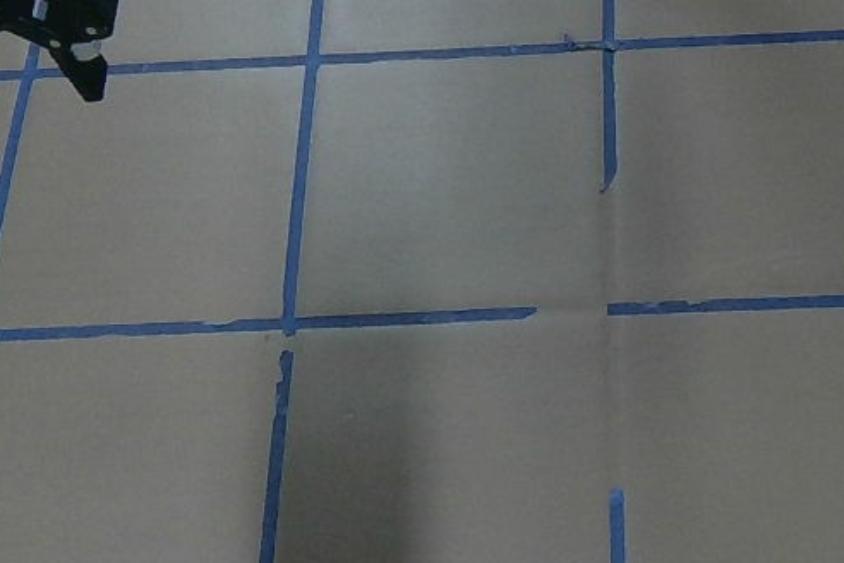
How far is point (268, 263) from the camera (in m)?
0.915
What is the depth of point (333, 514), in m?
0.831
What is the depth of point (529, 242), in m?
0.910
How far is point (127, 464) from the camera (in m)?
0.854
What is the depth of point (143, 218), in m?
0.937
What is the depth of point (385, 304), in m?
0.897
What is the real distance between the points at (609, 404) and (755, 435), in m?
0.105
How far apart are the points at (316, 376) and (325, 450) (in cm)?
5.7
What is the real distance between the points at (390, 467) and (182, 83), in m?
0.388
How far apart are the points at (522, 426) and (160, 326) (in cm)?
28.7
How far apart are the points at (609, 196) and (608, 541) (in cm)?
27.0
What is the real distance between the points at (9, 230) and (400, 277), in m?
0.319
